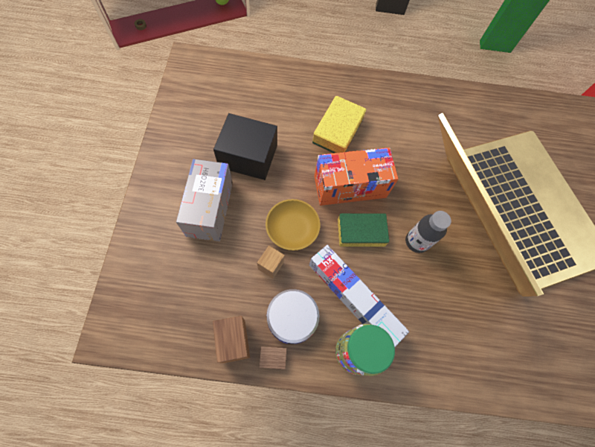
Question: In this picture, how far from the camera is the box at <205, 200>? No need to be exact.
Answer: 622 millimetres

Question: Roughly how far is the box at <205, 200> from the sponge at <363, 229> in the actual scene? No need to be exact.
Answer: 279 millimetres

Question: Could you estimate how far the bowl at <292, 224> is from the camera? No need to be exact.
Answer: 688 millimetres

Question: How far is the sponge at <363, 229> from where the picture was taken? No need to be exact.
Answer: 667 millimetres

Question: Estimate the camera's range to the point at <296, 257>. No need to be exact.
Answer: 670 millimetres

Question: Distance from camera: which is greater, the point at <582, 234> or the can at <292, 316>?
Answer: The point at <582, 234>

